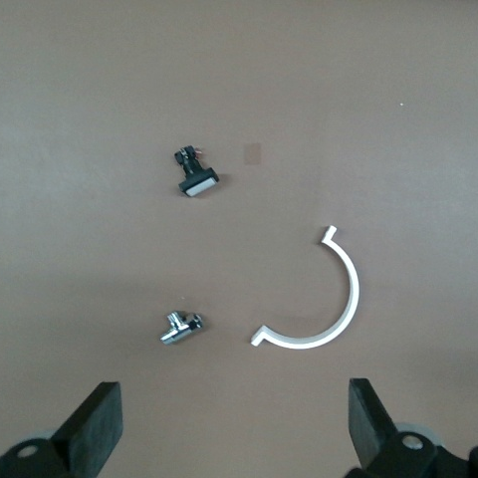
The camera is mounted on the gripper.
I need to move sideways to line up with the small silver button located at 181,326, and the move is 10.0 centimetres to the left.
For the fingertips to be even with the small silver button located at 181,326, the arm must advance 36.2 centimetres.
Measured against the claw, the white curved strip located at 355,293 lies right.
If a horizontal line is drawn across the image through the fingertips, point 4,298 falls above it.
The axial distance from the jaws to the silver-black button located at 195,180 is 36.0 centimetres.
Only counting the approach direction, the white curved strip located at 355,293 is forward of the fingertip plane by 36.2 centimetres.
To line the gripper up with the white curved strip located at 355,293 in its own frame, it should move 13.8 centimetres to the right and 3.8 centimetres down.
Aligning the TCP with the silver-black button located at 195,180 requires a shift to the left.
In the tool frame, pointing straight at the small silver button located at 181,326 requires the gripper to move down.
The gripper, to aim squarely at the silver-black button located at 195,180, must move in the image up.
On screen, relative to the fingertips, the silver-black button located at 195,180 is higher.
